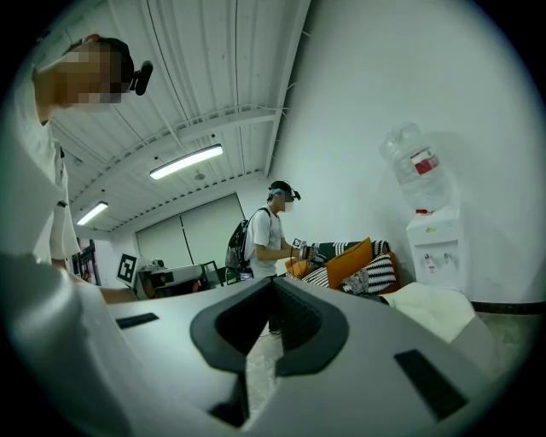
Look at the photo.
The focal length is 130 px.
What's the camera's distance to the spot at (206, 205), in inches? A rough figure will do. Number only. 140
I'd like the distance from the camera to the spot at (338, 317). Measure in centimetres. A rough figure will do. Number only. 5
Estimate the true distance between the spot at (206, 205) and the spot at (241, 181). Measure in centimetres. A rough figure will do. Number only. 124
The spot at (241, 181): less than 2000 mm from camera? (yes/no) no
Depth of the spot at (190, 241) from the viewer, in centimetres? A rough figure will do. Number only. 323
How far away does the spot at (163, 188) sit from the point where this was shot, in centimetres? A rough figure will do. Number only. 252
